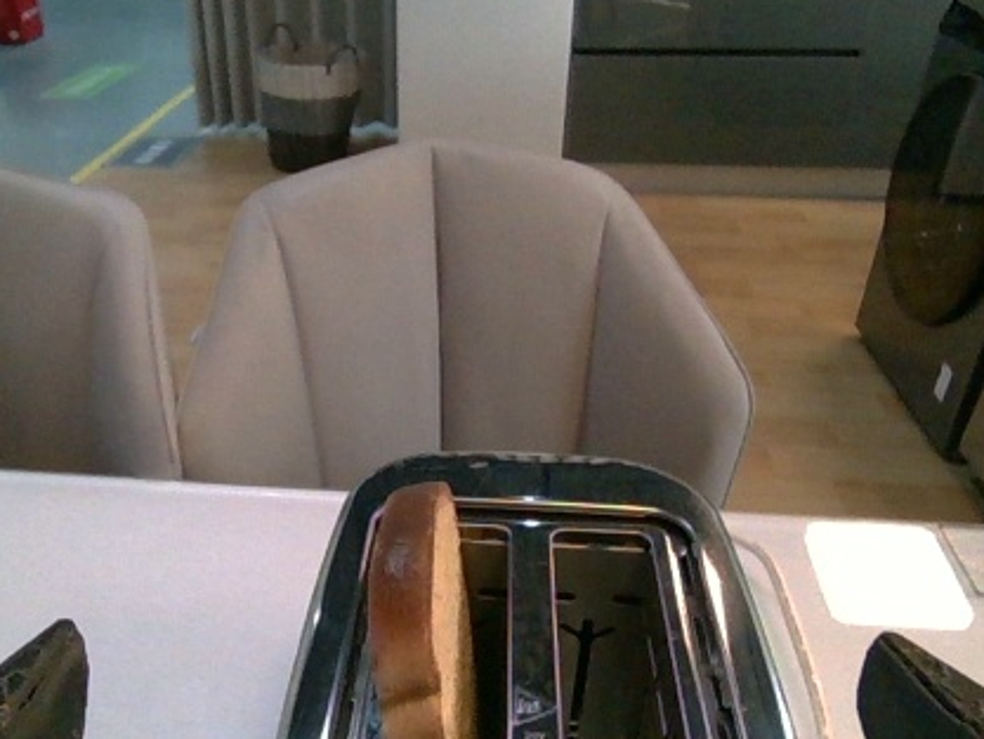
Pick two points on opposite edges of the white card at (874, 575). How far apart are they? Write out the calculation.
Real size ≈ 9.5 cm
Edges: (815, 573), (959, 579)
Size in pixels = √((959 - 815)² + (579 - 573)²) = 144 px
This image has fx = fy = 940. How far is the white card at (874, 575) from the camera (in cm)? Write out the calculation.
Depth = focal length × real size / size in pixels = 940 × 9.5 / 144 = 62.0 cm
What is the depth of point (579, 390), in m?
0.88
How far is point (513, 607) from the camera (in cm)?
32.3
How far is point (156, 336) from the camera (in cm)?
78.6
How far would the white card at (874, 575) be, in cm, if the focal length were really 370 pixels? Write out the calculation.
Depth = focal length × real size / size in pixels = 370 × 9.5 / 144 = 24.4 cm
